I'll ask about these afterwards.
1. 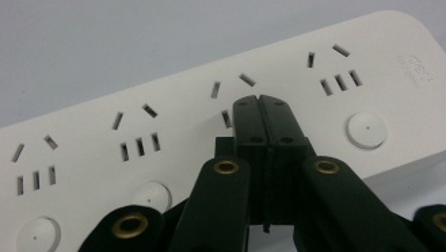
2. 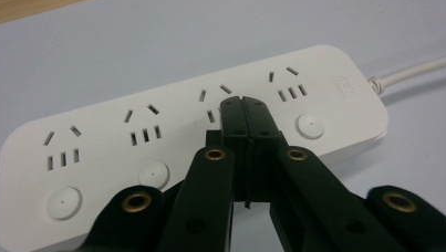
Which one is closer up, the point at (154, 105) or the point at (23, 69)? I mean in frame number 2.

the point at (154, 105)

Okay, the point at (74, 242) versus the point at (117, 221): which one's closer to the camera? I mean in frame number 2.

the point at (117, 221)

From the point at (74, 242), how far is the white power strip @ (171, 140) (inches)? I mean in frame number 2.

roughly 2.5 inches

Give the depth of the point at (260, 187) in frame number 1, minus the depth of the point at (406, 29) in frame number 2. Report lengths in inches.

-4.7 inches

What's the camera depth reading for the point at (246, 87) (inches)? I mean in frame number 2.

roughly 5.5 inches

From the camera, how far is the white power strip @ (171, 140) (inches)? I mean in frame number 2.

roughly 4.9 inches

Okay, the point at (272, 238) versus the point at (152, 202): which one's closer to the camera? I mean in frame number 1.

the point at (152, 202)

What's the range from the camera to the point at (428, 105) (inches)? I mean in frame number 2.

roughly 6.7 inches

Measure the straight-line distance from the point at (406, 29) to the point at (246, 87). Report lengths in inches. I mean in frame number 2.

roughly 6.7 inches

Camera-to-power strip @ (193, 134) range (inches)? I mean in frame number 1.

roughly 4.6 inches

